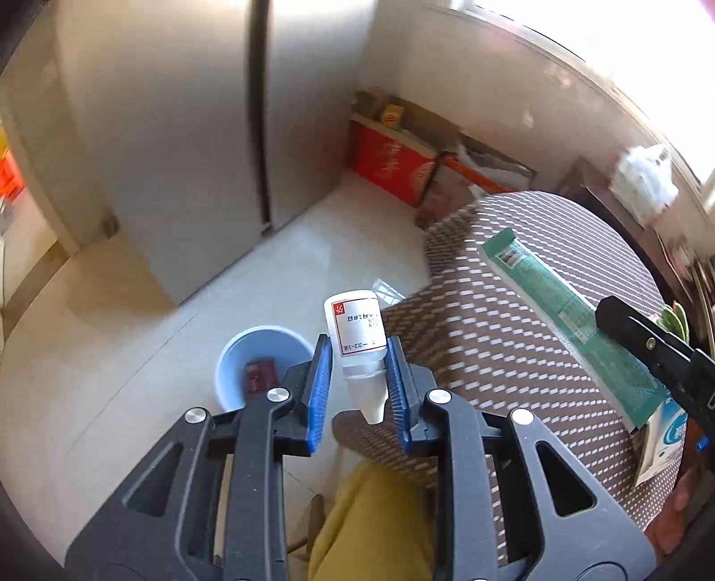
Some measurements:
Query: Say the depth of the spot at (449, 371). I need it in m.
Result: 0.177 metres
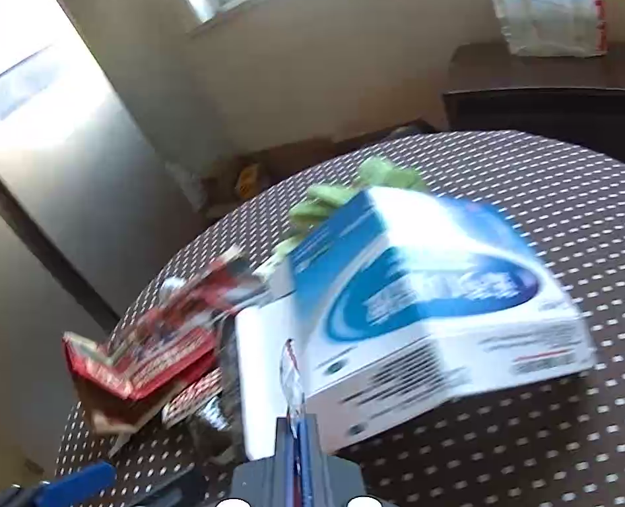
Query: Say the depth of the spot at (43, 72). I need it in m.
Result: 0.863 metres
